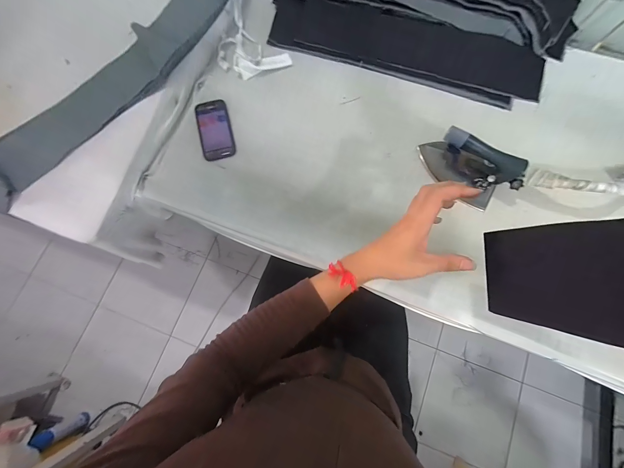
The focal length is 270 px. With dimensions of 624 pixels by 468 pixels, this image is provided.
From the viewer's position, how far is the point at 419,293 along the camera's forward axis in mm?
587

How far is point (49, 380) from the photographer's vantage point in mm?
1357

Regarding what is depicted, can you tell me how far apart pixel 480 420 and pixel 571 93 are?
1354mm

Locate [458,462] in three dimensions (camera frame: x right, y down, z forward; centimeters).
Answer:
(66.4, 103.2, 122.8)

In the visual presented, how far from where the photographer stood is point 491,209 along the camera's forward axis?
627 mm

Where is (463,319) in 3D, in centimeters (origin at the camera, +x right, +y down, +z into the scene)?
(32.1, 18.1, 57.7)

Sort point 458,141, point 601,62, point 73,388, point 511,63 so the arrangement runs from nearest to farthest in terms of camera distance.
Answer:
1. point 458,141
2. point 511,63
3. point 601,62
4. point 73,388

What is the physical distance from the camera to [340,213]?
0.622 meters

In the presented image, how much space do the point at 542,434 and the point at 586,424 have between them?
0.188 metres

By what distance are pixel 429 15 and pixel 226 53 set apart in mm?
517

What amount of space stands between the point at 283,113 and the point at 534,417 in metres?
1.819

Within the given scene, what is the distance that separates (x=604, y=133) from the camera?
65.0 centimetres

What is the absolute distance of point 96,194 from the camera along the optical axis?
69.7 centimetres

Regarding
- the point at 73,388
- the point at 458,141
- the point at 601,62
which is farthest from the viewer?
the point at 73,388

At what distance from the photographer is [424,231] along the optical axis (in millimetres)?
352

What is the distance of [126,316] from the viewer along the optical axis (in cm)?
156.2

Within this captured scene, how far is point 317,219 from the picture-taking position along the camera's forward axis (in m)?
0.624

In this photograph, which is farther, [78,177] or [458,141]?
[78,177]

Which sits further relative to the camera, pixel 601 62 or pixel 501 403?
pixel 501 403

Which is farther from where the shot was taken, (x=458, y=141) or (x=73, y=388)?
(x=73, y=388)

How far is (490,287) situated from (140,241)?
80.5cm

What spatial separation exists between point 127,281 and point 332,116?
1.523 metres

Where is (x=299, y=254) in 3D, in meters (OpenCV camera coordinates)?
(-0.028, 0.046, 0.604)
